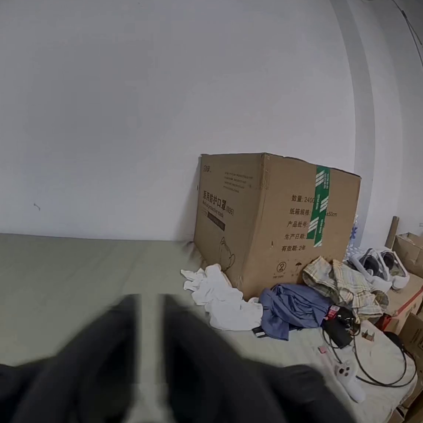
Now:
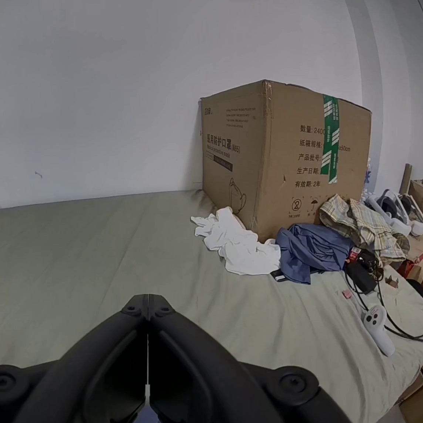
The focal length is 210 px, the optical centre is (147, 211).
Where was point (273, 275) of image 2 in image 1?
[254, 331]
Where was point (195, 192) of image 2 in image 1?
[186, 244]
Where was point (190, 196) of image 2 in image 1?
[181, 247]
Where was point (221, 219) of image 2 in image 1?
[210, 275]
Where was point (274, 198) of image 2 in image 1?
[260, 261]
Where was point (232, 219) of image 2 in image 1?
[220, 277]
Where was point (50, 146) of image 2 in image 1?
[52, 181]
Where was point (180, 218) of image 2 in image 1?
[170, 270]
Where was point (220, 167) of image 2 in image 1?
[213, 224]
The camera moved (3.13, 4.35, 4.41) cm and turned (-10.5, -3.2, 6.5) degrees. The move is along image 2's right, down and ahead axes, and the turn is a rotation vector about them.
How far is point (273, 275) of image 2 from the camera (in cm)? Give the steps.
Same point in image 1: (254, 331)
Lens distortion: too large to triangulate
Depth by eye ≈ 47.5 cm
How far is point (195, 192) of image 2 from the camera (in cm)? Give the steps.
Same point in image 1: (186, 244)
Lens distortion: small
Without the rotation = (186, 244) rotated by (10.5, 3.2, -6.5) degrees = (199, 200)
Parallax in y = 200 − 192 = 8 px, too small to triangulate
Depth by eye ≈ 109.6 cm
